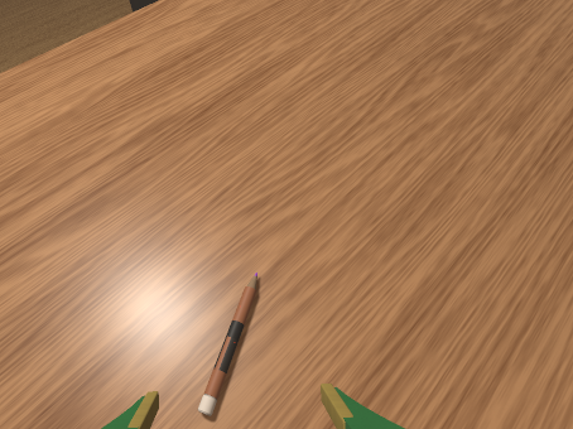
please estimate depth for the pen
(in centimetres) 23.0
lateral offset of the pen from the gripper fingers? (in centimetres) left: 0.7
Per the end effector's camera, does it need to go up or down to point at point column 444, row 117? up
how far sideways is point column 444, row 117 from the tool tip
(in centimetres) right: 22.8
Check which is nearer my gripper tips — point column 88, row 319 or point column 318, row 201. point column 88, row 319
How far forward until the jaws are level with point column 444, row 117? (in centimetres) 21.5
